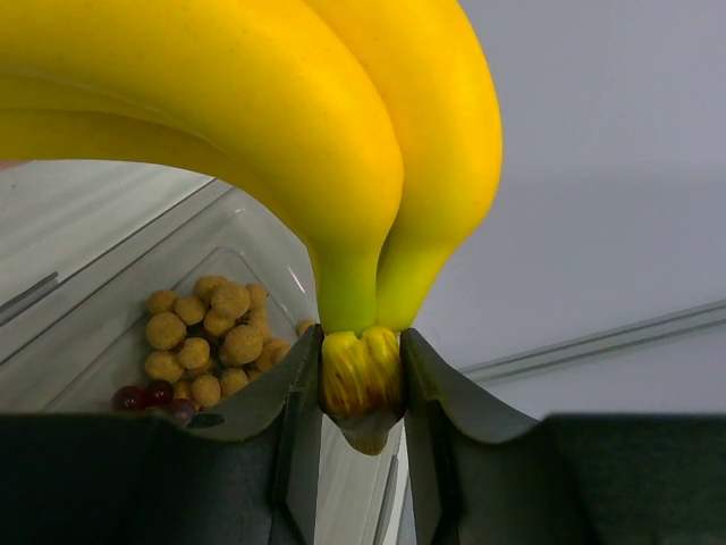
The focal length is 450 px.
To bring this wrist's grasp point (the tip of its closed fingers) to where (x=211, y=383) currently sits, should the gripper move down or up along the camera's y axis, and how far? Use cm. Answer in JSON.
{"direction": "down", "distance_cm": 5.9}

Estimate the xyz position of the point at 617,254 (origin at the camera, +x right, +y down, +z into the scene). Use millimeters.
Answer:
(360, -32, 635)

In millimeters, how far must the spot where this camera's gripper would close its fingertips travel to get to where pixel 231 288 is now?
208

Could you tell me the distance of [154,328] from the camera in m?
0.326

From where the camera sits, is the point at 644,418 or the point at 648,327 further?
the point at 648,327

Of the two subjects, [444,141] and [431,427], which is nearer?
[431,427]

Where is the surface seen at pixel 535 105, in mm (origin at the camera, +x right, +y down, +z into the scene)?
(212, -216, 555)

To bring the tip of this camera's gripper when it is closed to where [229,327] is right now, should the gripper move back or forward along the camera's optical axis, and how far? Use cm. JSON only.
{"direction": "forward", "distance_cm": 19.4}

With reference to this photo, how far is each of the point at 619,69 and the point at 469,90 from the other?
1.775ft

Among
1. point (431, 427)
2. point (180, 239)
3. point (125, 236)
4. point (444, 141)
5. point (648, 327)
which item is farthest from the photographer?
point (648, 327)

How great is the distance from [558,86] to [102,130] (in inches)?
21.88

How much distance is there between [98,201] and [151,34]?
334 mm

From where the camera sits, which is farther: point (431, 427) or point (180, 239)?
point (180, 239)

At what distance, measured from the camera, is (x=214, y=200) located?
0.471 m

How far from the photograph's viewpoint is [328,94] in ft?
0.271

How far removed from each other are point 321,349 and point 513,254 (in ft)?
1.980

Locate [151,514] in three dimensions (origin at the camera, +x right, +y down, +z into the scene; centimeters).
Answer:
(-1.7, 1.9, 3.4)

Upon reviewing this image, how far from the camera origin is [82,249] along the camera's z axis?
330 millimetres

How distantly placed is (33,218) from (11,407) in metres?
0.129

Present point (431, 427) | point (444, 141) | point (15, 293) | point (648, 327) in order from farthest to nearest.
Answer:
point (648, 327), point (15, 293), point (444, 141), point (431, 427)

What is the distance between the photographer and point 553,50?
51.8 centimetres

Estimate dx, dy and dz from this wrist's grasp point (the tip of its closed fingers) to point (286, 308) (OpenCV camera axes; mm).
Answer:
(-91, 16, 358)

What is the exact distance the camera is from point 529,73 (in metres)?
0.537

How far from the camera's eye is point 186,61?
7.7 cm

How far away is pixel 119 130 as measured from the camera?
0.112 m

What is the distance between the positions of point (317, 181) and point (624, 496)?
7.6cm

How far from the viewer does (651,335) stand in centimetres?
67.0
